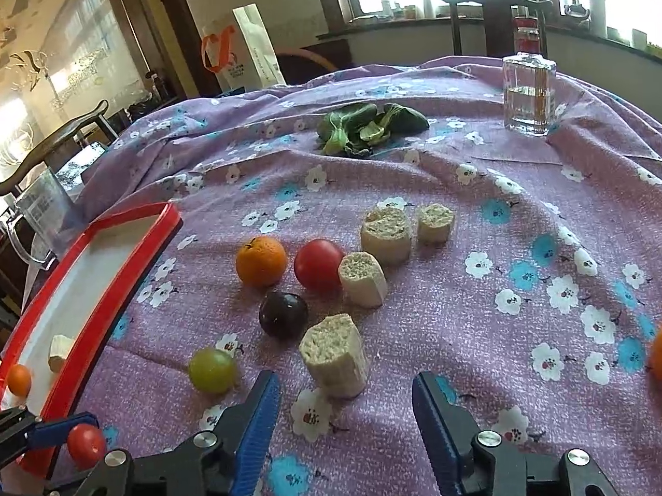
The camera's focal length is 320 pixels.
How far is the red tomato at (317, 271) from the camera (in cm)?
19.0
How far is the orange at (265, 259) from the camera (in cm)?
21.7
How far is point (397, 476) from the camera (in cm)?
12.1
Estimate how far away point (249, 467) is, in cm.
7.6
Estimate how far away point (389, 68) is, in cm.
63.6
